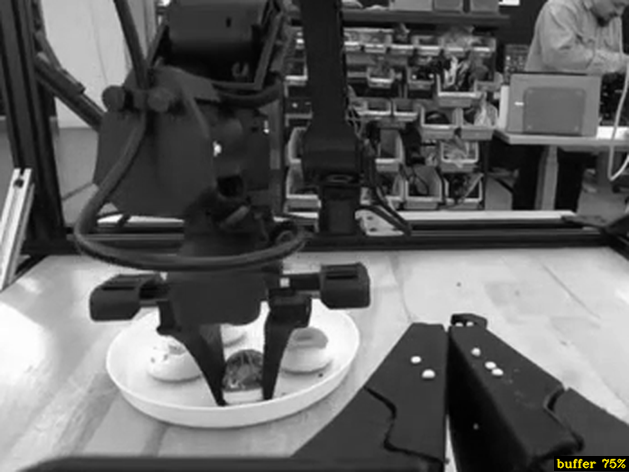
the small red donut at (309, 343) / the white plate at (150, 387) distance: 0.4 feet
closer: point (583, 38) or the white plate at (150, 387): the white plate at (150, 387)
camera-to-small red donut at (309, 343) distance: 1.5 feet
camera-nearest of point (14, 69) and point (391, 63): point (14, 69)
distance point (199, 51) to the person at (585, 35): 7.5 feet
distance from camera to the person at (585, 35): 7.2 feet
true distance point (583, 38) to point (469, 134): 2.0 feet
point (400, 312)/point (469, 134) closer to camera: point (400, 312)
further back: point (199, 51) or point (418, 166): point (418, 166)
